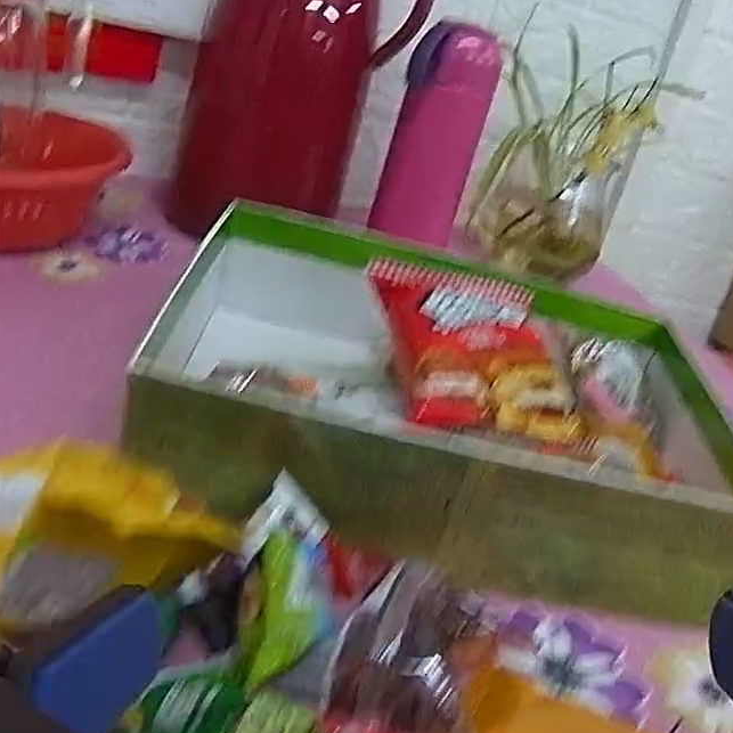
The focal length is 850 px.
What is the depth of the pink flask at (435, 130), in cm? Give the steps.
True span ≈ 6.2 cm
Endpoints: (397, 119), (479, 144)
Span in the image = √((479 − 397)² + (144 − 119)²) = 86 px
Distance from the camera = focal length × true span ÷ span in the image = 850 × 6.2 ÷ 86 = 61.3 cm
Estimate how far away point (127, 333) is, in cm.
46.2
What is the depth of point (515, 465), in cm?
32.4
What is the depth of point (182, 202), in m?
0.611
